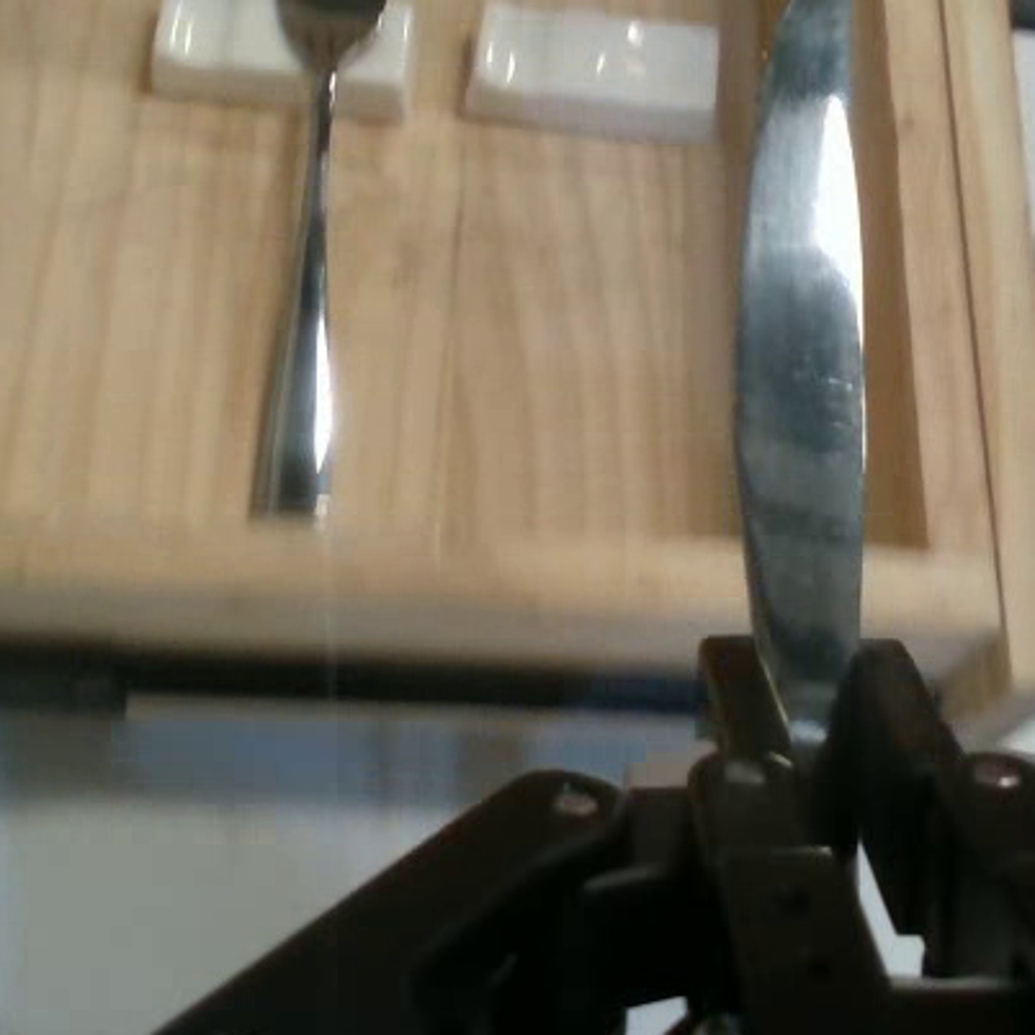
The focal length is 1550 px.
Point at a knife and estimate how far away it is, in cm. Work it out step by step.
Position in the image: (799, 359)
Opposite edges: (737, 335), (861, 335)
Size in pixels = 861 - 737 = 124 px
Actual size ≈ 1.4 cm
Distance = focal length * actual size / size in pixels = 1550 * 1.4 / 124 = 17.5 cm
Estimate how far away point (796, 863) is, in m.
0.119
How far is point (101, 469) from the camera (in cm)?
41.7
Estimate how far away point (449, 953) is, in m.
0.118
